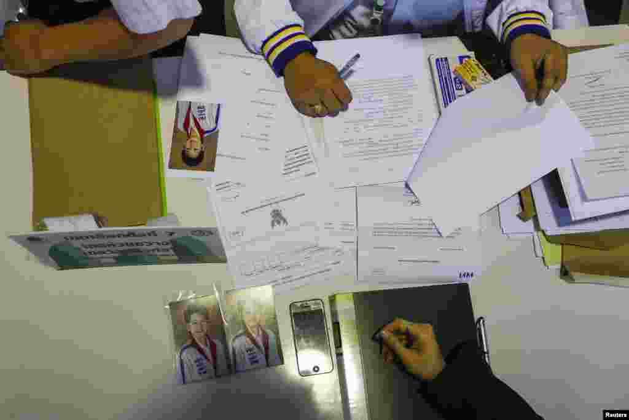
- Distance (the photo in plastic sleeve at pixel 199,339, the small portrait photo at pixel 253,329): 8.6 cm
- point-to-point distance the brown folder at pixel 96,142–the printed document at pixel 492,151: 63.4 cm
- depth of the photo in plastic sleeve at pixel 199,339: 88.2 cm
- the small portrait photo at pixel 253,329 depth (from camera): 88.8 cm
